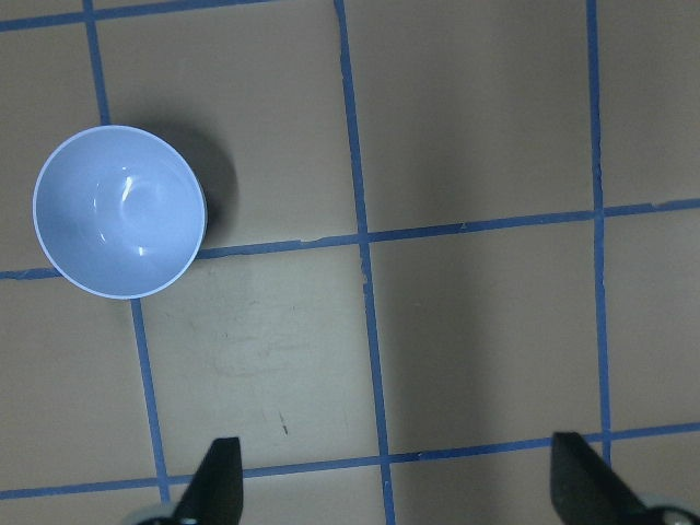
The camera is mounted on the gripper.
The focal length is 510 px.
Q1. What's the camera's distance to point [243, 219]? [cm] A rough figure will do.
A1. 52

Q2. Estimate the true distance between point [526, 313] and point [243, 219]. [cm] A rough figure will do.
A2. 31

Q3. How far does the camera sit from point [526, 411]? [cm] A rough figure will do.
A3. 55

Q4. In this picture, how far from the camera is point [526, 313]? [cm] A rough figure will do.
A4. 53

Q5. Measure how far point [3, 44] and point [305, 494] are from each other. [cm] A rough figure will do.
A5. 55

Q6. distance from point [318, 225] to point [133, 167]? [cm] A rough figure will do.
A6. 19

